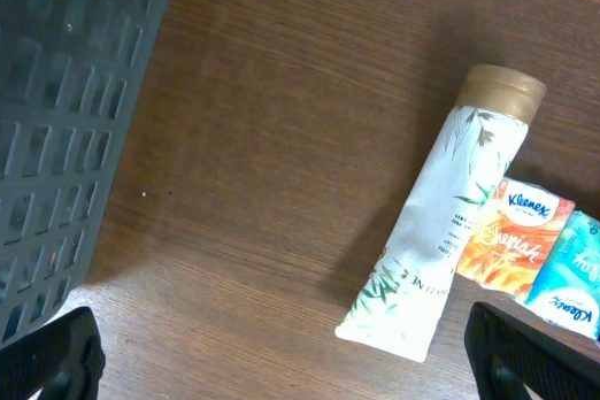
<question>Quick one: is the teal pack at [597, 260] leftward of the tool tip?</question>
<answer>no</answer>
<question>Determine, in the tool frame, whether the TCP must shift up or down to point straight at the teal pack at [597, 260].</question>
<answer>down</answer>
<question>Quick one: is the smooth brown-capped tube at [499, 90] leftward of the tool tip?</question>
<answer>no</answer>
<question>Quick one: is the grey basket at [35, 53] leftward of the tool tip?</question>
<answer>yes</answer>
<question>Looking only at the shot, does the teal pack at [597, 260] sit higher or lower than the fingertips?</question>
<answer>higher</answer>
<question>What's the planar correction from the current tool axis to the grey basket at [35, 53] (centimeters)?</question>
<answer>left 11.0 centimeters, then up 5.6 centimeters</answer>
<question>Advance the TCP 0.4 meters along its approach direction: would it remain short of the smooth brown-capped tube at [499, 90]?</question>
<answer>no</answer>
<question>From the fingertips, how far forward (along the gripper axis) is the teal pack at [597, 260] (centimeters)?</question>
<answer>13.0 centimeters</answer>
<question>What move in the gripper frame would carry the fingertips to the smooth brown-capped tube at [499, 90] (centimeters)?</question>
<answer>right 13.4 centimeters, then up 2.8 centimeters, then forward 16.6 centimeters</answer>
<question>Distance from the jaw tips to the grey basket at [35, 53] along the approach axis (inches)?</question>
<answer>4.1 inches</answer>
